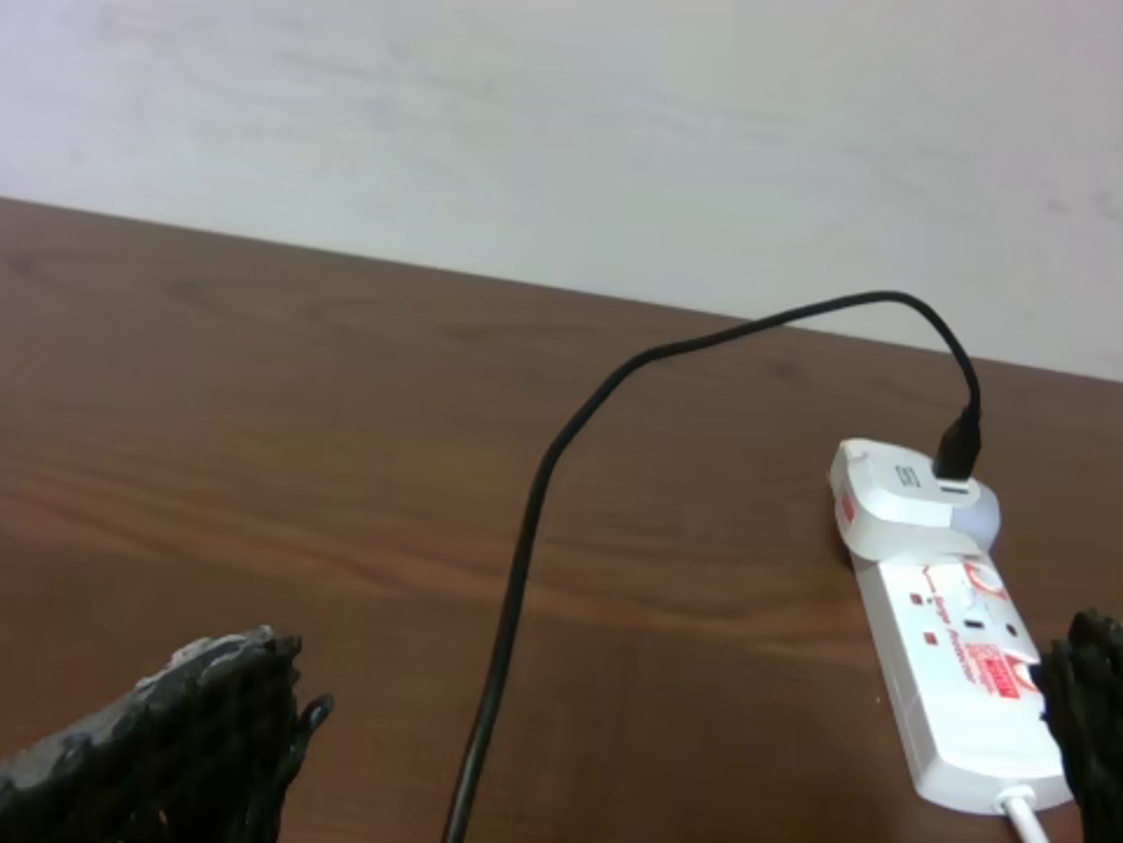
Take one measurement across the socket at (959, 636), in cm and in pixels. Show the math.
Real size ≈ 6.3 cm
Endpoints: (877, 659), (1022, 619)
Apparent size = √((1022 − 877)² + (659 − 619)²) = 150 px
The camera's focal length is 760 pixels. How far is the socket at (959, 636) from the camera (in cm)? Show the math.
Depth = focal length × real size / apparent size = 760 × 6.3 / 150 = 31.9 cm
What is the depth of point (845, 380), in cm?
54.3
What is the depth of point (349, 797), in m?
0.242
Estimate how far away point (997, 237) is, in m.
0.583
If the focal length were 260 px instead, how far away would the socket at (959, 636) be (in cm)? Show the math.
Depth = focal length × real size / apparent size = 260 × 6.3 / 150 = 10.9 cm
